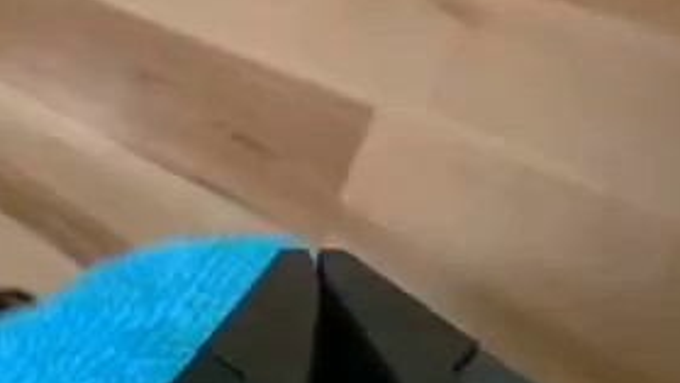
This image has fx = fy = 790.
depth reading for the spot at (651, 52) (centimetres):
20.1
nearest pick (the spot at (398, 108), the spot at (357, 274)):
spot at (357, 274)
foreground pick, the spot at (415, 162) vs the spot at (108, 57):
spot at (415, 162)
